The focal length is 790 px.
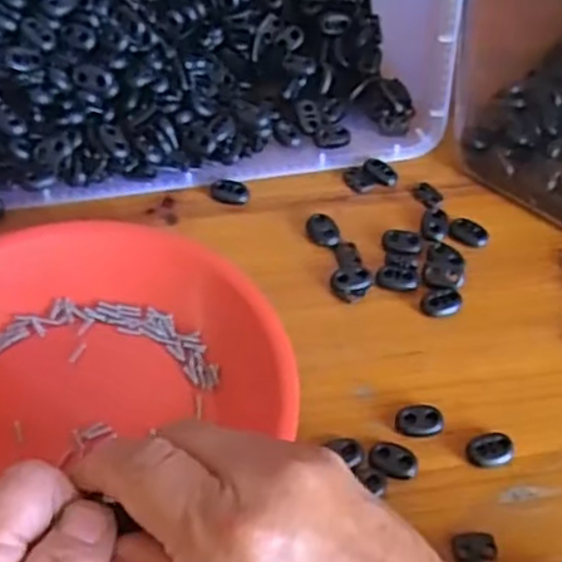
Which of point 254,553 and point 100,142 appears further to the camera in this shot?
point 100,142

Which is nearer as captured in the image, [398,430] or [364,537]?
[364,537]

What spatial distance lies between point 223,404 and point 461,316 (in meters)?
0.13

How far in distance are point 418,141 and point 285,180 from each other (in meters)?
0.08

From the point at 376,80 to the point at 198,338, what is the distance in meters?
0.19

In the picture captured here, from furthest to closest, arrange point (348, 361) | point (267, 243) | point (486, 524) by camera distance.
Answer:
point (267, 243), point (348, 361), point (486, 524)

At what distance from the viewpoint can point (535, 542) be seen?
333 millimetres

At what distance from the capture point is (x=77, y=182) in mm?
433

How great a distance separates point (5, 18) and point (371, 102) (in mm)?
212

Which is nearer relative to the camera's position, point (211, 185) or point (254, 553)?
point (254, 553)

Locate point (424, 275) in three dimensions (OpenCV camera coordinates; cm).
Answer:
(7.5, -0.3, 41.3)

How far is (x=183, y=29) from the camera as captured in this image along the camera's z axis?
1.597 ft

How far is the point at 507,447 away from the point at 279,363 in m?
0.11

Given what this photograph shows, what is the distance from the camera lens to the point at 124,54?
0.45 meters

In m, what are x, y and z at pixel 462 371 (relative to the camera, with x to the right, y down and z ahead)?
(0.088, 0.044, 0.383)

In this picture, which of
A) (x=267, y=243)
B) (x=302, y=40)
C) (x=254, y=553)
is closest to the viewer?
(x=254, y=553)

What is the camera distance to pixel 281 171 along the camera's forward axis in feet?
1.51

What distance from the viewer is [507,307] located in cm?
40.5

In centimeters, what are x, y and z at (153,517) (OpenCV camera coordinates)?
(-3.6, 6.7, 22.6)

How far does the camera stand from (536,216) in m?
0.45

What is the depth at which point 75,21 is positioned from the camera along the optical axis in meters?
0.46

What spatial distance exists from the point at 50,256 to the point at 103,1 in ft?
0.53

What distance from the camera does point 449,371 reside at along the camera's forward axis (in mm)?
382
